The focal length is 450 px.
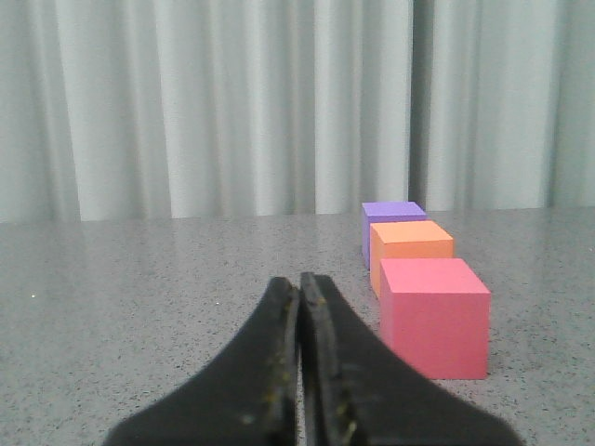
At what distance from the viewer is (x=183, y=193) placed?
730 millimetres

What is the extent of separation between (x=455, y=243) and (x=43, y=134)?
646 millimetres

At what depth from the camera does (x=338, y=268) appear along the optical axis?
1.633 feet

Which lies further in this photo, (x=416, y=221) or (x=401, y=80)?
(x=401, y=80)

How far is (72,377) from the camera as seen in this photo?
1.035 ft

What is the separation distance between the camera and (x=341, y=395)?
0.069 meters

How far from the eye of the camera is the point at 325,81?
68.2 cm

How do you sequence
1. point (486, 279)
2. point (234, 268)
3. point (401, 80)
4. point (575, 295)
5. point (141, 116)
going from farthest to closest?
point (141, 116) > point (401, 80) > point (234, 268) > point (486, 279) > point (575, 295)

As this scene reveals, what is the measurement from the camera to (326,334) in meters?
0.087

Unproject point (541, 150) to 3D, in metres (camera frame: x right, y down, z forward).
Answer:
(0.372, -0.079, 0.703)

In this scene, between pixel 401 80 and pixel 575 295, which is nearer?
pixel 575 295

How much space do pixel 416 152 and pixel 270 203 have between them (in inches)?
9.84

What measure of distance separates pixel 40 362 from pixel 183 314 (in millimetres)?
111

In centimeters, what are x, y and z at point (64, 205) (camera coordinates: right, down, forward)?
(-38.7, 0.6, 76.0)

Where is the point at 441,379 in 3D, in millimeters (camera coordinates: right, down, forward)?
(93, 115, 298)

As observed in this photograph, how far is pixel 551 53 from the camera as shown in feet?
2.190

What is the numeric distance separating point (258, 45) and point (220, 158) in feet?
0.617

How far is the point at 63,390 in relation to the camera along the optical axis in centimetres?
30.1

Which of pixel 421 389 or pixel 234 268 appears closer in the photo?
pixel 421 389

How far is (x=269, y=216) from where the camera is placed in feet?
2.386

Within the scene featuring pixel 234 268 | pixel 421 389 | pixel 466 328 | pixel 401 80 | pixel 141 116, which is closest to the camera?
pixel 421 389

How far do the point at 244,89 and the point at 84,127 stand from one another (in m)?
0.252

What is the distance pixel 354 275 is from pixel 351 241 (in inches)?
4.66
